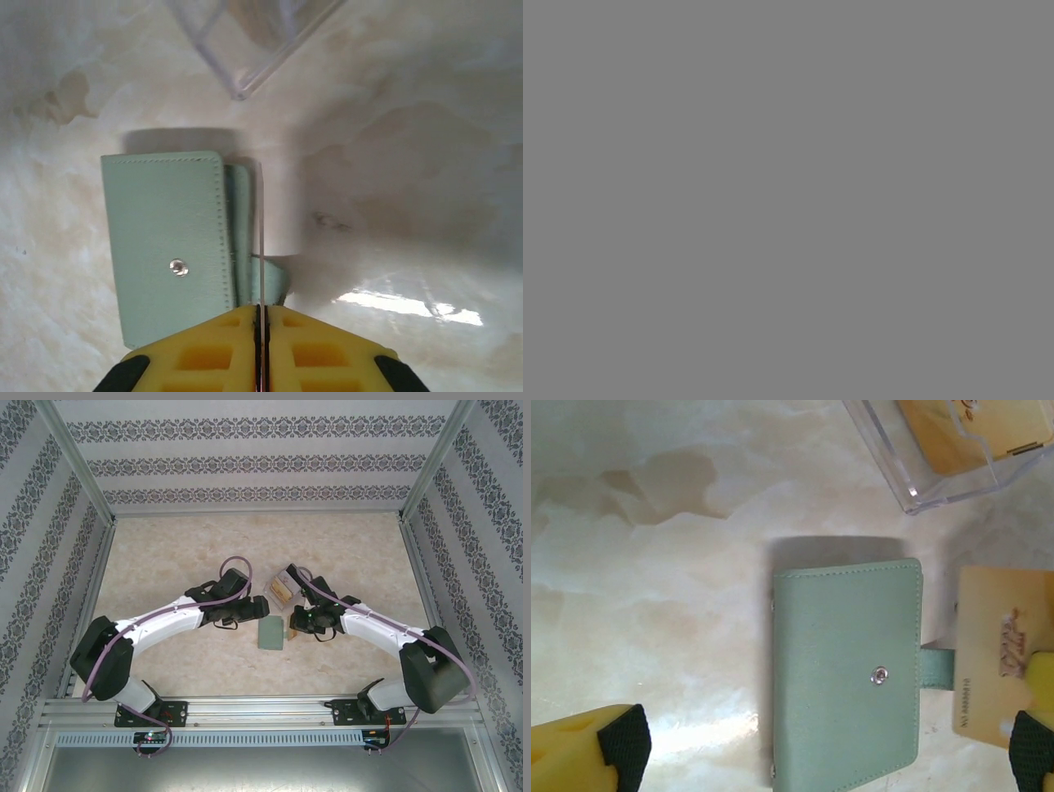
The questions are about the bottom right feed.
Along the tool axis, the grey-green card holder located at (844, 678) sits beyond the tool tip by 7.7 centimetres.
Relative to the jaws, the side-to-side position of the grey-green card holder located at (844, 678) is 0.7 centimetres right.
